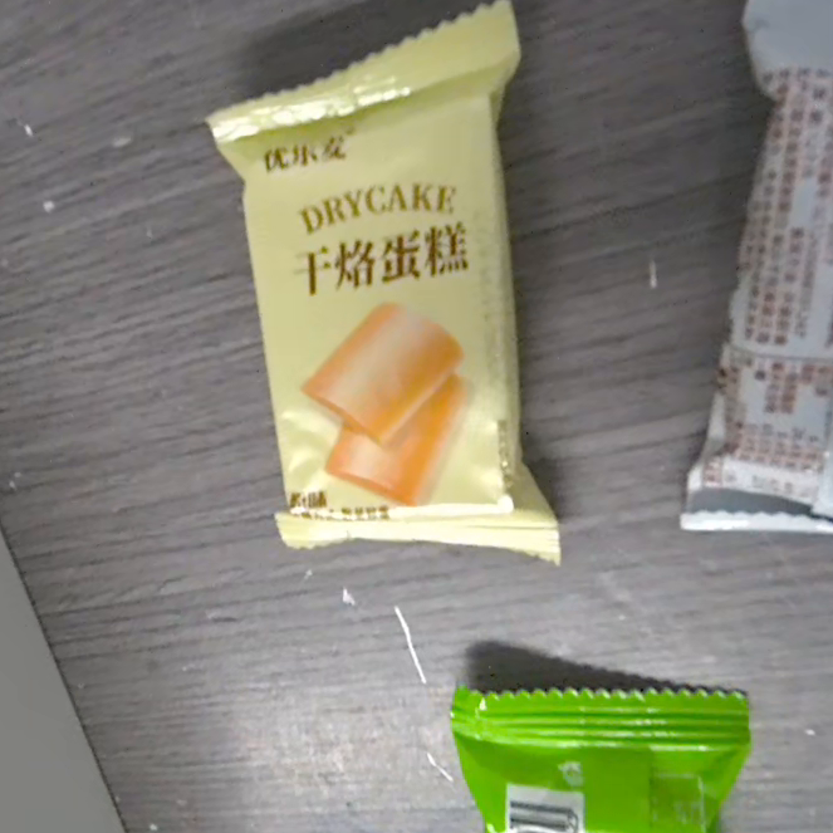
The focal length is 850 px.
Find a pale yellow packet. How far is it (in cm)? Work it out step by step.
Position in the image: (364, 157)
Endpoints: (259, 303), (510, 282)
Size in the image = √((510 - 259)² + (303 - 282)²) = 252 px
Physical size ≈ 4.5 cm
Depth = focal length × physical size / size in the image = 850 × 4.5 / 252 = 15.2 cm
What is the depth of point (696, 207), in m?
0.141
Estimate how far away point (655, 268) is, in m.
0.146
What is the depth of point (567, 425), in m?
0.157
